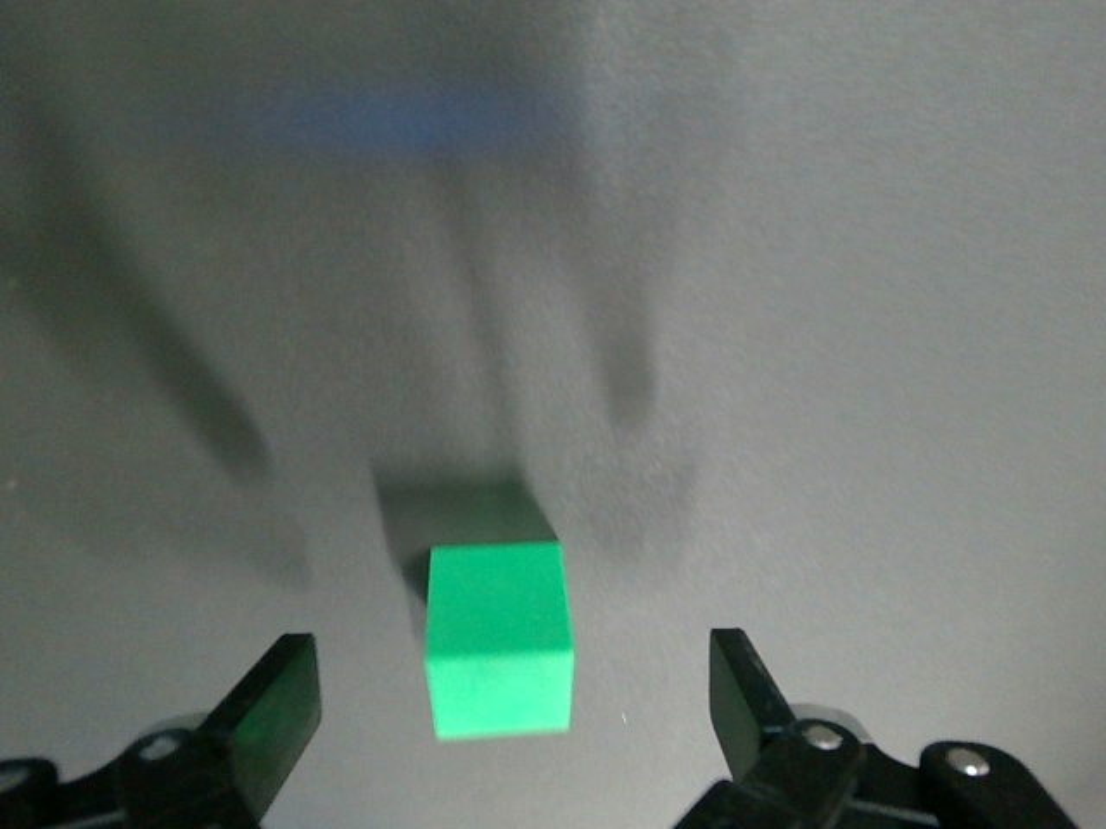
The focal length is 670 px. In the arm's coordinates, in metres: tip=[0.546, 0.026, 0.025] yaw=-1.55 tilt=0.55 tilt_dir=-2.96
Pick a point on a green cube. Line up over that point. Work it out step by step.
Green cube: pixel (500, 639)
Spot straight below the gripper: (516, 675)
Offset right in the picture ~ -0.003 m
Offset up in the picture ~ 0.011 m
Picture right, in the arm's axes = (cos(yaw), sin(yaw)) = (cos(-1.55), sin(-1.55)) = (0.021, -1.000)
Picture up, in the arm's axes = (-sin(yaw), cos(yaw)) = (1.000, 0.021)
Move = offset right * picture right + offset up * picture up = -0.003 * (0.021, -1.000) + 0.011 * (1.000, 0.021) = (0.011, 0.003) m
Goal = tip + move = (0.546, 0.026) + (0.011, 0.003) = (0.557, 0.029) m
Distance to move = sqrt(0.011**2 + 0.003**2) = 0.011 m
Lined up before the move (within 0.02 m)? 0.011 < 0.02, so yes
